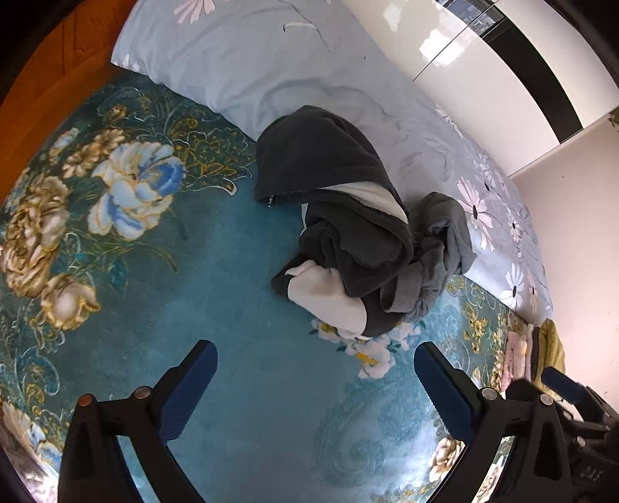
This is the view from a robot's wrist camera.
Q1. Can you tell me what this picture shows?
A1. Two dark robot grippers reach over a bed with a teal flowered cover, where a crumpled dark grey and white garment lies against grey bedding printed with daisies.

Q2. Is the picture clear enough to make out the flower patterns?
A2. Yes, it's reasonably clear

Q3. From this vantage point, how far off is the teal flowered bedspread at (217, 279)?
A3. 12.2 inches, roughly.

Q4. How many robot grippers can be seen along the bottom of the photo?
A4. Two grippers

Q5. From the camera, how far is the point at (113, 344)?
A5. Looks like 9.0 inches.

